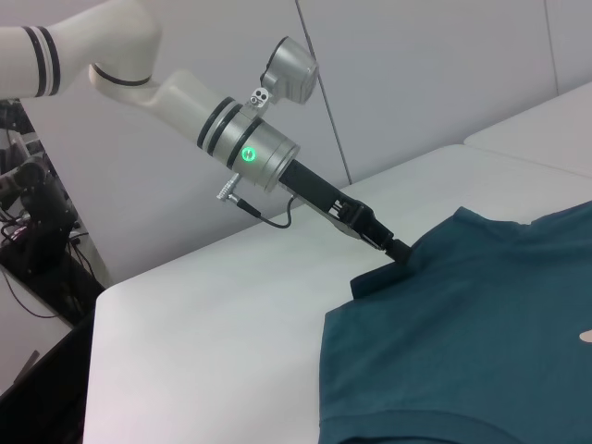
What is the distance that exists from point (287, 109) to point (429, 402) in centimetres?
58.3

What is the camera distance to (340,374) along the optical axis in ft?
1.52

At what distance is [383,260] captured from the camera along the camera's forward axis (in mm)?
640

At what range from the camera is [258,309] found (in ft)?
2.07

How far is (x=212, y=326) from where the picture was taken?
628mm

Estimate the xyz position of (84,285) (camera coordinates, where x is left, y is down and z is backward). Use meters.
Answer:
(0.676, 0.189, -1.763)

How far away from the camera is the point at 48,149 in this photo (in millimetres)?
790

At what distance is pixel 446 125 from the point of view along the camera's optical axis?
3.211ft

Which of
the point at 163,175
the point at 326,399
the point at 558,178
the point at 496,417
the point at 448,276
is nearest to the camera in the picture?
the point at 496,417

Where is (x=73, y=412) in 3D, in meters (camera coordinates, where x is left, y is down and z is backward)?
(0.342, 0.281, -0.849)

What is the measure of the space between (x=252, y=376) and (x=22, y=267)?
1376mm

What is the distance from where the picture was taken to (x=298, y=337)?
550mm

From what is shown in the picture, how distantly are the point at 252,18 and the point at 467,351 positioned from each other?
1.933 ft

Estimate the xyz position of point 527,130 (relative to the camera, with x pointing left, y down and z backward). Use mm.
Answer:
(-348, -145, -869)

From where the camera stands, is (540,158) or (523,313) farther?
(540,158)

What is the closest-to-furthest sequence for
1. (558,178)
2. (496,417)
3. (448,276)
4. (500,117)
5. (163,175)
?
1. (496,417)
2. (448,276)
3. (558,178)
4. (163,175)
5. (500,117)

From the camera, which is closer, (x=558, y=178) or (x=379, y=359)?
(x=379, y=359)

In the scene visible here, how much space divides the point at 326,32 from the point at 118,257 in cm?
47.2

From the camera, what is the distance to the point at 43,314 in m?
1.75

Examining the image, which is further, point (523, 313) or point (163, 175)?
point (163, 175)

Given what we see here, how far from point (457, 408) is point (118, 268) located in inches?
24.97

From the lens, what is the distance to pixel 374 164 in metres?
0.96

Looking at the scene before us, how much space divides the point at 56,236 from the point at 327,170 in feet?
3.43
